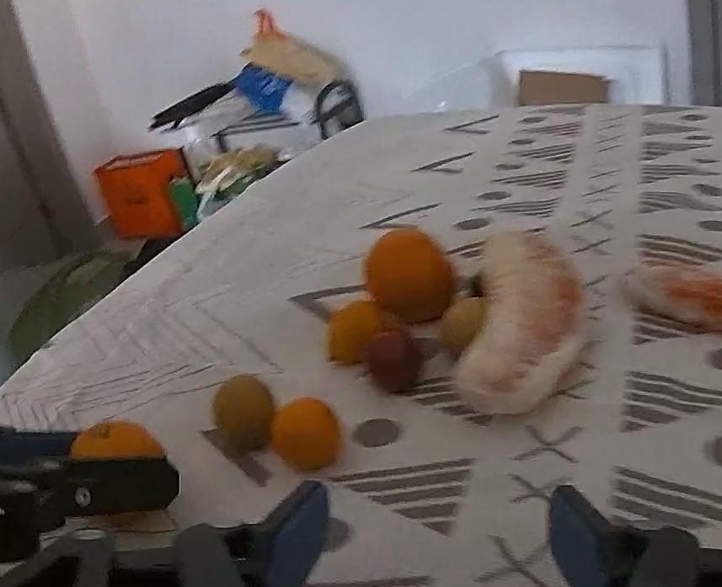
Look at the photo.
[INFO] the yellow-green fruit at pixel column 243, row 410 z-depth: 23 centimeters
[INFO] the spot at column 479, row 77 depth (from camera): 155 centimeters
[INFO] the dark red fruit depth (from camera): 23 centimeters
